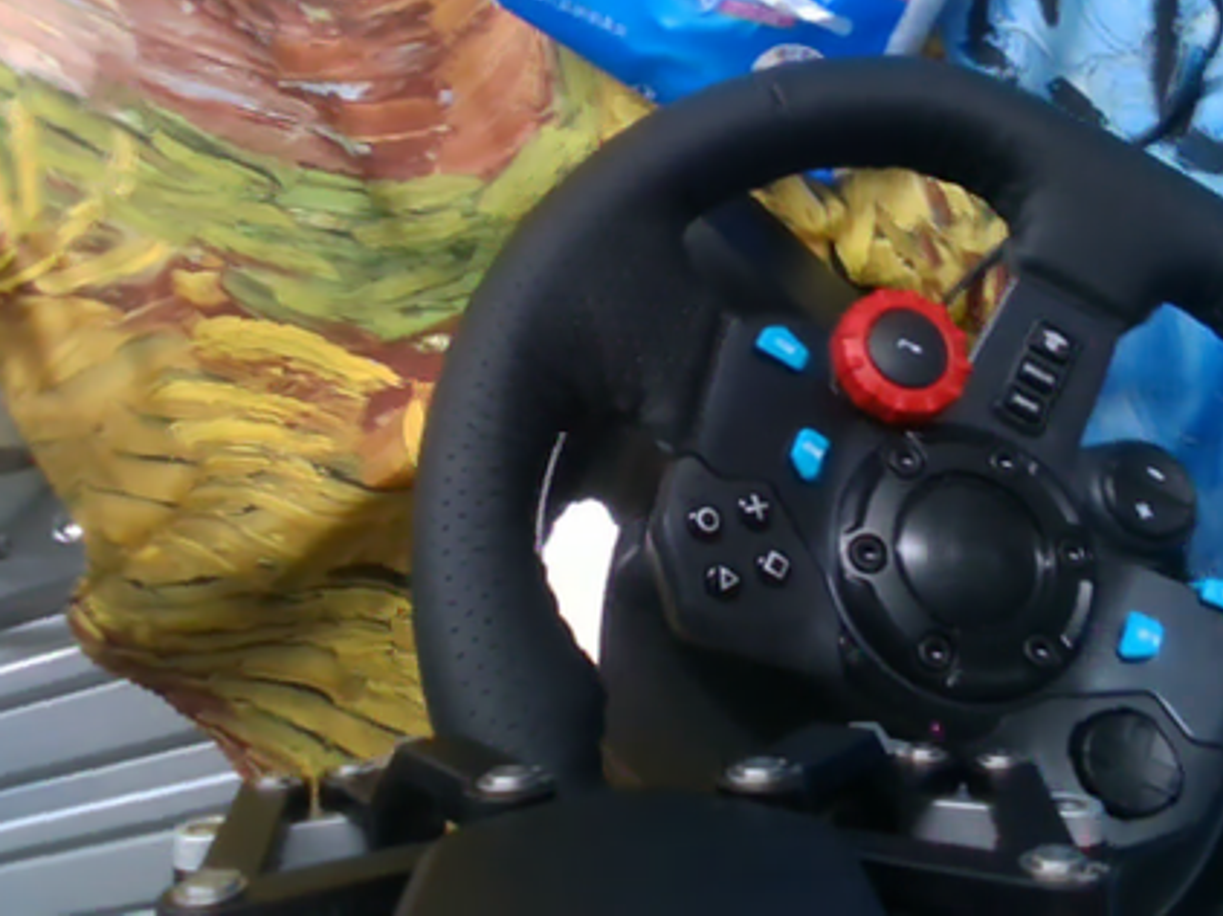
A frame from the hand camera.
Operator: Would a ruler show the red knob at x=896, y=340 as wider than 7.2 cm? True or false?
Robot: False
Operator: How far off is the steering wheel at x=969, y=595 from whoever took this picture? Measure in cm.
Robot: 32.8
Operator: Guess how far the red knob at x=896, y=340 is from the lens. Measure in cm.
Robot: 33.9
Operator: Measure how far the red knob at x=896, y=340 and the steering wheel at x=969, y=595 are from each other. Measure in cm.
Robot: 6.7
